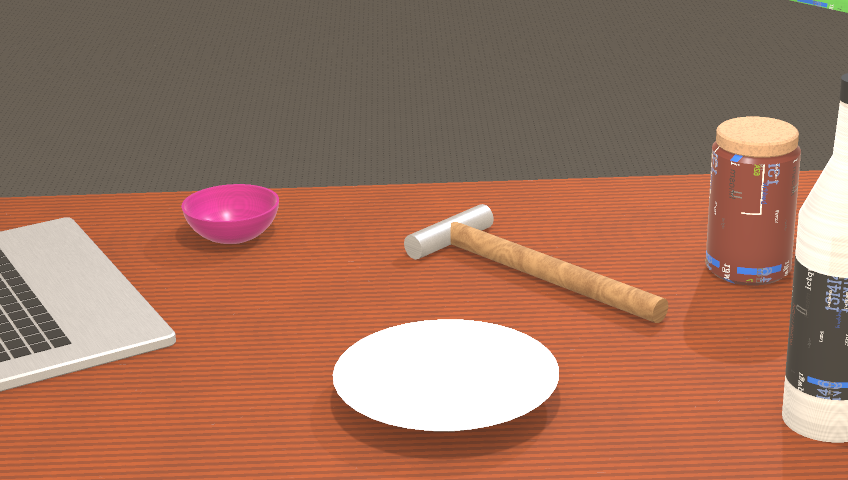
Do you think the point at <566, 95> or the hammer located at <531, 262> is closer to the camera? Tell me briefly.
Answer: The hammer located at <531, 262>, I think.
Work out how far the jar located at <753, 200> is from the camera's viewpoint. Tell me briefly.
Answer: Close to 148 cm.
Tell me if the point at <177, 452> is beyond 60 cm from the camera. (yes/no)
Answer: Yes.
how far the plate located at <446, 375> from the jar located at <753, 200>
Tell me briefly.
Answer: approx 36 cm
